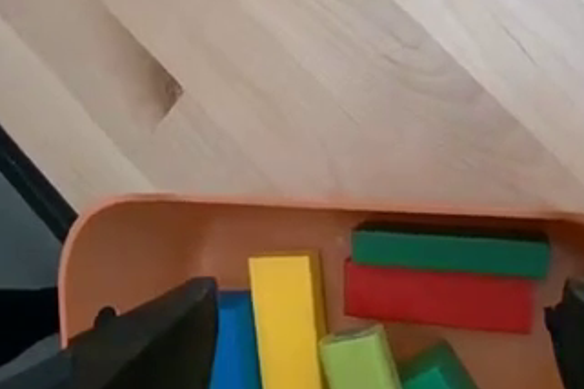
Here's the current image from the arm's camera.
Is the orange tray near (295, 220) at a distance of less than 34cm from the tips of the gripper fingers? yep
